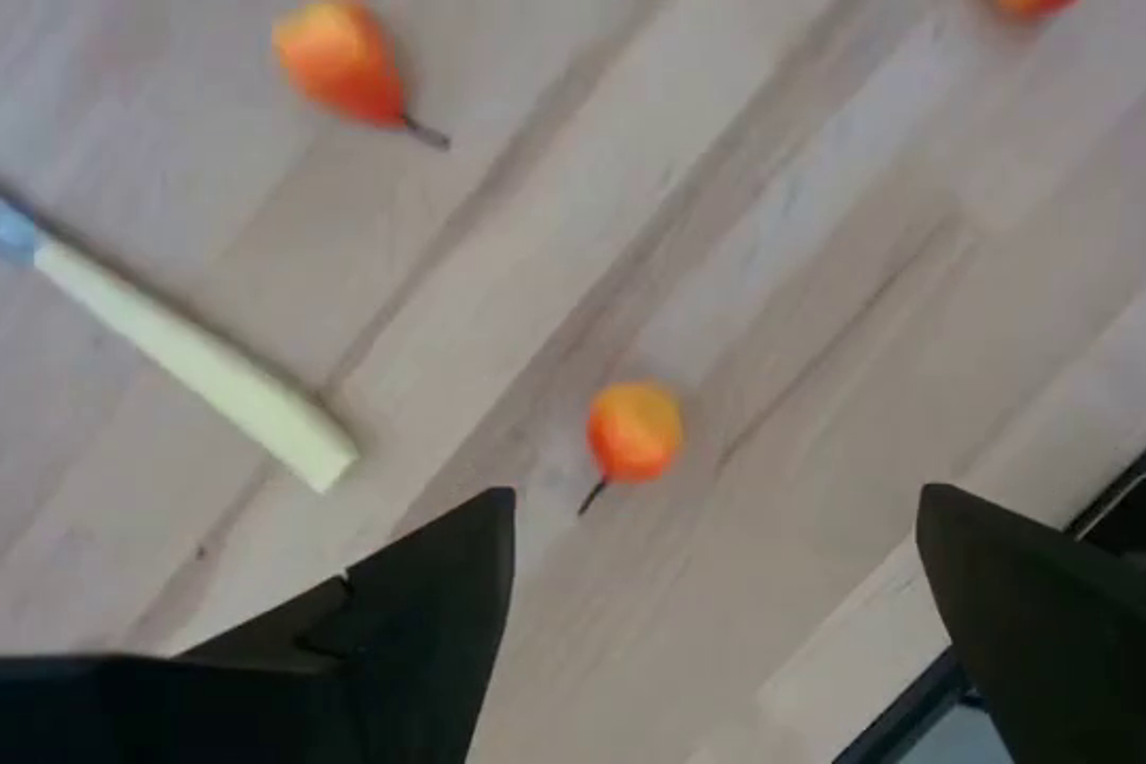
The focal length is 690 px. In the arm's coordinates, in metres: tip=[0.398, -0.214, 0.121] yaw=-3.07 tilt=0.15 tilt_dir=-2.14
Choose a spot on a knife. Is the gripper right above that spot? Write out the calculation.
Knife: pixel (189, 351)
Spot straight below the gripper: (649, 365)
Error right in the picture ≈ -0.143 m
Error up in the picture ≈ 0.008 m
Picture right, in the arm's axes = (cos(yaw), sin(yaw)) = (cos(-3.07), sin(-3.07)) = (-0.997, -0.072)
Picture up, in the arm's axes = (-sin(yaw), cos(yaw)) = (0.072, -0.997)
Move = error right × picture right + error up × picture up = -0.143 × (-0.997, -0.072) + 0.008 × (0.072, -0.997) = (0.143, 0.002) m
Goal = tip + move = (0.398, -0.214) + (0.143, 0.002) = (0.541, -0.212) m
Length of the move = √(0.143² + 0.002²) = 0.143 m
Lined up (within 0.02 m)? 0.143 ≥ 0.02, so no
